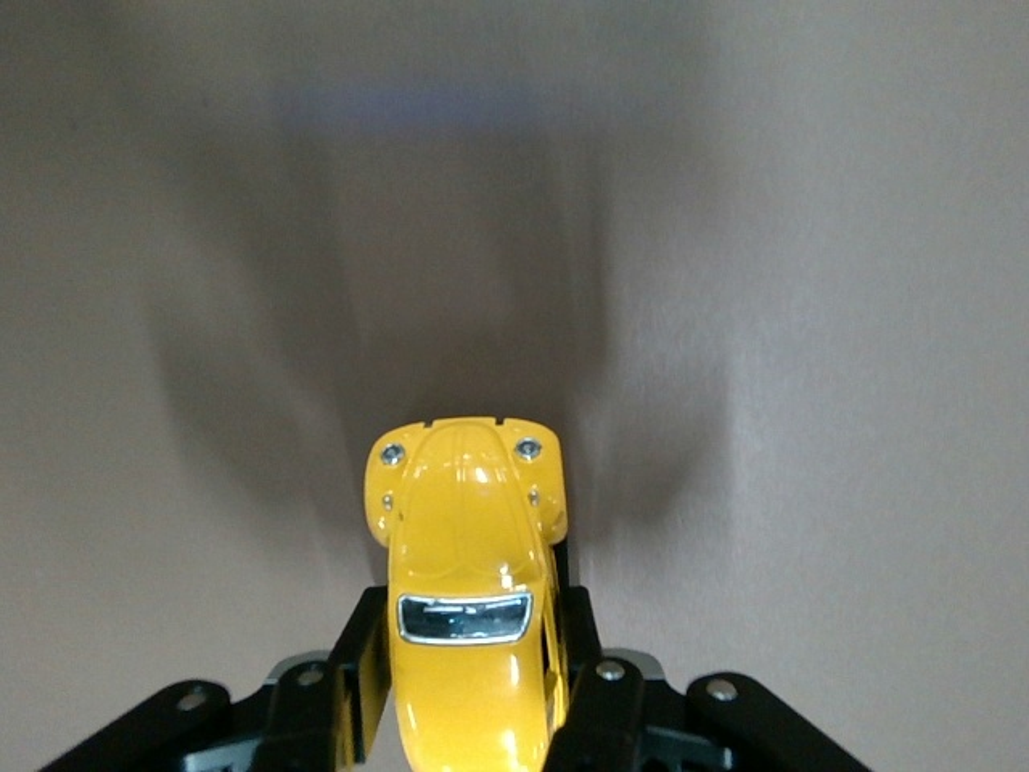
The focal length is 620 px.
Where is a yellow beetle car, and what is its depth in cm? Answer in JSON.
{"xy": [467, 510], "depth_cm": 12.9}
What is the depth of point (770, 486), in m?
0.155
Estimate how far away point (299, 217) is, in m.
0.145
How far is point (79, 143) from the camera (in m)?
0.144
